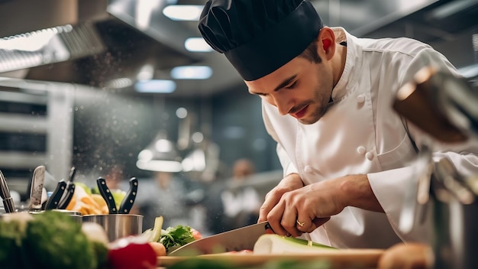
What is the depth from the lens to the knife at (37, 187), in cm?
147.9
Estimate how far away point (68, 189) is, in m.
1.646
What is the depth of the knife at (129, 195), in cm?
163.4
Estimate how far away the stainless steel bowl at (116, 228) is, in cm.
145.2
